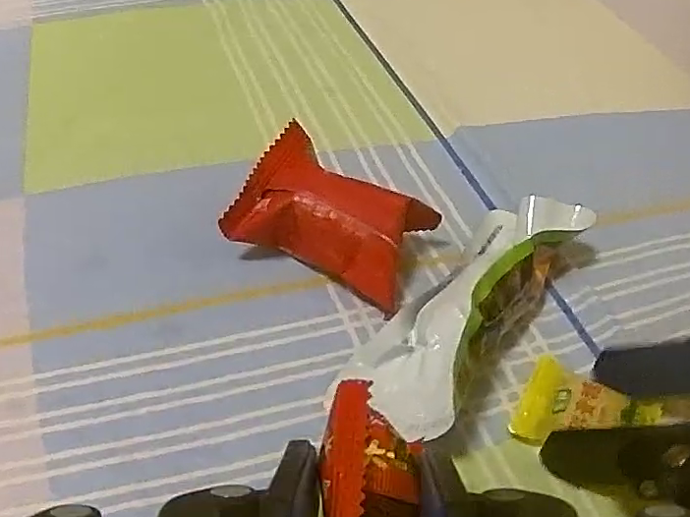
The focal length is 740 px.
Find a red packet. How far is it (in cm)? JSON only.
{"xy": [344, 226], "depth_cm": 23.4}
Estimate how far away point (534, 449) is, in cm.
21.1
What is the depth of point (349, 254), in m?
0.236
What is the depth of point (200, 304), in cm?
23.4
